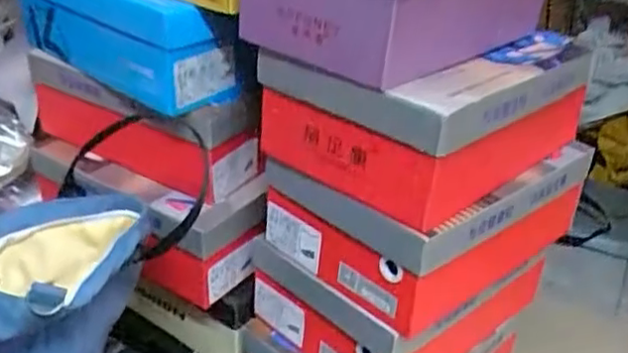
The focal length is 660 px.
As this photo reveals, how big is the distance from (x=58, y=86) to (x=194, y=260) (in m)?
0.291

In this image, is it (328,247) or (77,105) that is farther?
(77,105)

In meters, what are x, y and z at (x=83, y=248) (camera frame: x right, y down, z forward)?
(-0.239, 0.075, 0.685)

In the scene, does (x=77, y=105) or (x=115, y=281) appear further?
(x=77, y=105)

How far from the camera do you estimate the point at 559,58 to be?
2.108 feet

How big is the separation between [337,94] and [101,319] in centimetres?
32.3

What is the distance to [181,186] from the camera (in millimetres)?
769

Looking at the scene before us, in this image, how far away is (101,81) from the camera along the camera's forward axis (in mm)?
770

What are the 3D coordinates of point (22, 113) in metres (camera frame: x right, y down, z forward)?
(-0.394, -0.085, 0.885)

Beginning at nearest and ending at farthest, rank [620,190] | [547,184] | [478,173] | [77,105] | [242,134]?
[478,173] < [547,184] < [242,134] < [77,105] < [620,190]

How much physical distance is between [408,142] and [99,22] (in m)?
0.382

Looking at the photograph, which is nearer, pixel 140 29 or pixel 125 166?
pixel 140 29

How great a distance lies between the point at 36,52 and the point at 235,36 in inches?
13.16

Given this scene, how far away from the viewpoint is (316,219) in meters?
0.655

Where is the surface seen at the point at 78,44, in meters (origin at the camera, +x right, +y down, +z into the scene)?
(-0.278, -0.156, 0.775)

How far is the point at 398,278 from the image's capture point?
595 millimetres

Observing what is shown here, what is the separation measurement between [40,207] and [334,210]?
31.8 cm

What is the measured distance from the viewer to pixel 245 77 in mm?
693

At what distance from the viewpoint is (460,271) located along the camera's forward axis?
0.623 metres

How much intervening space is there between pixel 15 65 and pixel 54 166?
0.146 metres

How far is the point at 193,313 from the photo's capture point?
0.834m

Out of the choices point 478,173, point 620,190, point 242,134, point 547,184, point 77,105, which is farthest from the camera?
point 620,190

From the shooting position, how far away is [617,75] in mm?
1667
